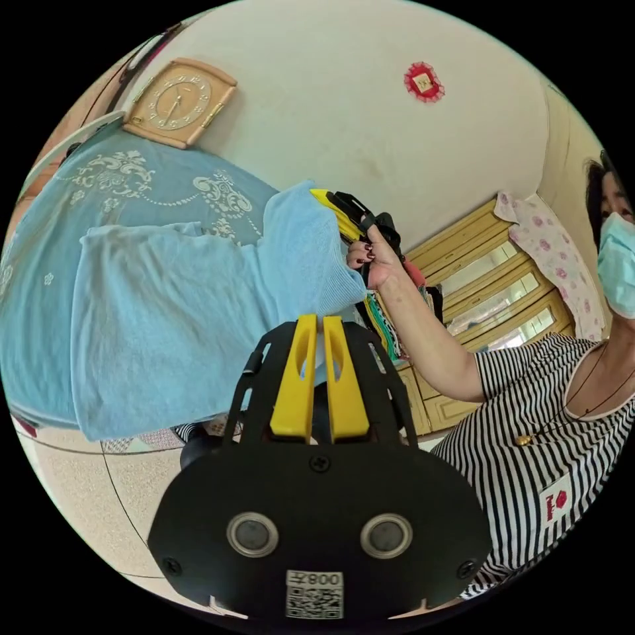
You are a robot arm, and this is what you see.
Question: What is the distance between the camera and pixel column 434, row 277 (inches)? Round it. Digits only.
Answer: 67

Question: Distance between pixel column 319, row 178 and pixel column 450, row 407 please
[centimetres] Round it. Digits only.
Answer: 227

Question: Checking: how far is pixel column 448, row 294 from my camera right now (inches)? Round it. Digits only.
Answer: 65

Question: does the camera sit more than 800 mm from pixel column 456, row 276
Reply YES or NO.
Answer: YES.

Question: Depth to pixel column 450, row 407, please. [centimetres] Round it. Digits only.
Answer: 150

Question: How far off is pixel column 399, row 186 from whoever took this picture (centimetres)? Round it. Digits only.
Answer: 109

